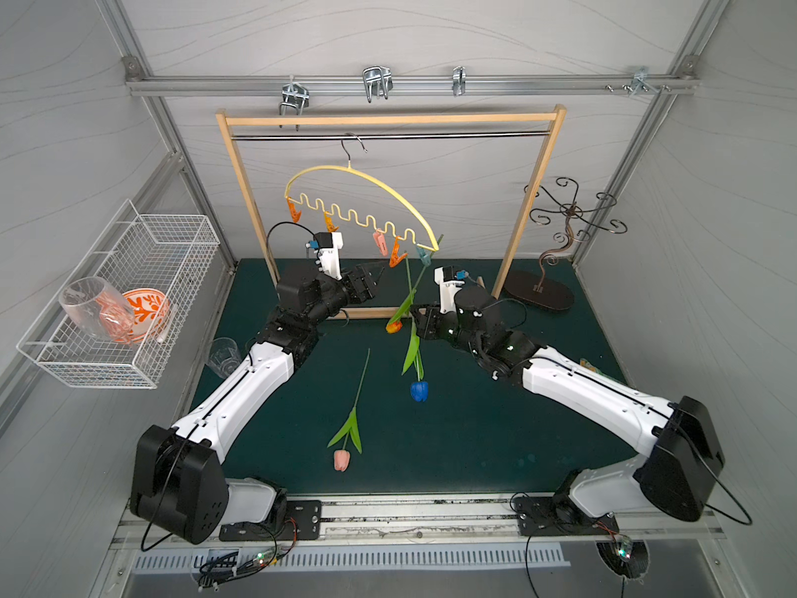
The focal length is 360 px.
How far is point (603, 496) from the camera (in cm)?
58.1
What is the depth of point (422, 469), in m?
0.81
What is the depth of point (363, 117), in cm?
63.9
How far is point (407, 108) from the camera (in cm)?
89.2
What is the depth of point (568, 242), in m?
0.98
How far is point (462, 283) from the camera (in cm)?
70.6
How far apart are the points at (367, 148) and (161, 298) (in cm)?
47.3
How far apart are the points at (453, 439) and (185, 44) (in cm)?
107.0
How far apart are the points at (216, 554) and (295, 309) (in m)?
0.55
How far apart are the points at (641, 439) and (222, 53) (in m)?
1.03
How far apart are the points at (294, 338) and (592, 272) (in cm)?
108.1
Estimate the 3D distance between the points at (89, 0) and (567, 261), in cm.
140.4
